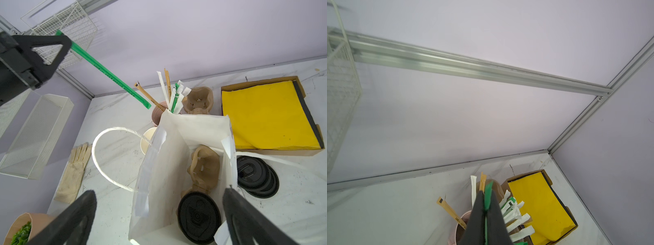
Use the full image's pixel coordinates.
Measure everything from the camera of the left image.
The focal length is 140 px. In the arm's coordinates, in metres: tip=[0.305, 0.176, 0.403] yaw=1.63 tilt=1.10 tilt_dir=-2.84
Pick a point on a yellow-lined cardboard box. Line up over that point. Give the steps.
Yellow-lined cardboard box: at (267, 116)
Spot straight below the gripper: (209, 207)
Error right in the picture ≈ 0.195 m
Error up in the picture ≈ 0.211 m
Picture right, in the arm's axes = (cos(yaw), sin(yaw)) = (cos(1.63), sin(1.63)) = (-0.059, 0.998)
Picture up, in the arm's axes = (-sin(yaw), cos(yaw)) = (-0.998, -0.059)
Move = error right × picture right + error up × picture up = 0.195 × (-0.059, 0.998) + 0.211 × (-0.998, -0.059) = (-0.222, 0.182) m
Target = tip + move = (0.305, 0.176) + (-0.222, 0.182) = (0.083, 0.358) m
Distance to move = √((-0.222)² + 0.182²) = 0.287 m
Lined up already (within 0.02 m)? 0.287 ≥ 0.02, so no
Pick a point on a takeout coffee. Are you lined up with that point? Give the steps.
Takeout coffee: at (198, 216)
Spot straight below the gripper: (209, 207)
Error right in the picture ≈ -0.024 m
Error up in the picture ≈ -0.014 m
Picture right, in the arm's axes = (cos(yaw), sin(yaw)) = (cos(1.63), sin(1.63)) = (-0.059, 0.998)
Picture up, in the arm's axes = (-sin(yaw), cos(yaw)) = (-0.998, -0.059)
Move = error right × picture right + error up × picture up = -0.024 × (-0.059, 0.998) + (-0.014) × (-0.998, -0.059) = (0.015, -0.023) m
Target = tip + move = (0.305, 0.176) + (0.015, -0.023) = (0.320, 0.153) m
Distance to move = √(0.015² + (-0.023)²) = 0.027 m
Lined up (within 0.02 m)? 0.027 ≥ 0.02, so no
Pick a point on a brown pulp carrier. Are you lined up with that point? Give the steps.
Brown pulp carrier: at (204, 166)
Spot straight below the gripper: (209, 207)
Error right in the picture ≈ -0.007 m
Error up in the picture ≈ 0.107 m
Picture right, in the arm's axes = (cos(yaw), sin(yaw)) = (cos(1.63), sin(1.63)) = (-0.059, 0.998)
Picture up, in the arm's axes = (-sin(yaw), cos(yaw)) = (-0.998, -0.059)
Move = error right × picture right + error up × picture up = -0.007 × (-0.059, 0.998) + 0.107 × (-0.998, -0.059) = (-0.106, -0.013) m
Target = tip + move = (0.305, 0.176) + (-0.106, -0.013) = (0.199, 0.163) m
Distance to move = √((-0.106)² + (-0.013)²) = 0.107 m
Lined up (within 0.02 m)? 0.107 ≥ 0.02, so no
